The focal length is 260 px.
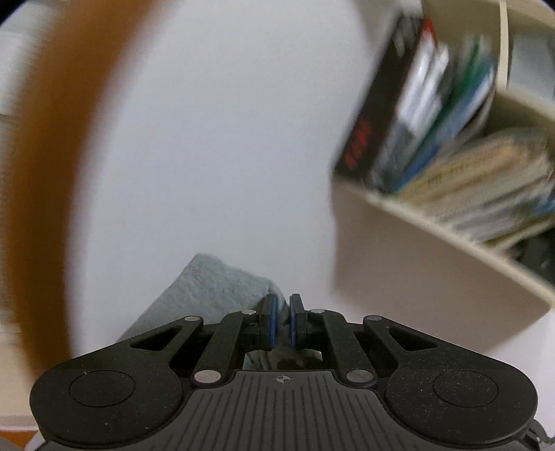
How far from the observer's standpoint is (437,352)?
2.53 inches

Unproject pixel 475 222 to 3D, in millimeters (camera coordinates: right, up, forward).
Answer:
(278, 18, 294)

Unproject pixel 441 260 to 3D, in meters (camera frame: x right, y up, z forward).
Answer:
(0.350, -0.056, 0.489)

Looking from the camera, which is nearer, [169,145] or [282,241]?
[169,145]

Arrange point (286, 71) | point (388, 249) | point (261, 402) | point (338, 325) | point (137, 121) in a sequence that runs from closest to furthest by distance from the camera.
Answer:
1. point (261, 402)
2. point (338, 325)
3. point (137, 121)
4. point (286, 71)
5. point (388, 249)

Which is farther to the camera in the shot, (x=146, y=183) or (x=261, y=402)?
(x=146, y=183)

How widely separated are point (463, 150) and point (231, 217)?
350 millimetres

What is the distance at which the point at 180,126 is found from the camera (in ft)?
0.78

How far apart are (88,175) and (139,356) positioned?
0.694 feet

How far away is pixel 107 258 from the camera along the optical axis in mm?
233

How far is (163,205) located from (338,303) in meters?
0.51

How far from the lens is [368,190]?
0.39 meters

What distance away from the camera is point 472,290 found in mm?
440

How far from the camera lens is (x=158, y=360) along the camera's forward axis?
2.49 inches

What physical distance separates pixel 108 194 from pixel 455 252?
2.014 feet

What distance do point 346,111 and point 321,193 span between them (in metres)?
0.14

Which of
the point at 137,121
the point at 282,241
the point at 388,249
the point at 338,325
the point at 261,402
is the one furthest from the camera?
the point at 388,249

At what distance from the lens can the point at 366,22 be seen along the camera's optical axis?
1.010ft

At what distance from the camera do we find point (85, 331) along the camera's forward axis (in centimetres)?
23.2

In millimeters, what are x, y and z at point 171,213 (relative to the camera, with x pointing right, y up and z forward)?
(-121, 23, 266)

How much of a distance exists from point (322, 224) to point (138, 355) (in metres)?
0.41

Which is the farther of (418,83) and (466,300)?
(466,300)

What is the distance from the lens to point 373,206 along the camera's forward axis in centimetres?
56.7
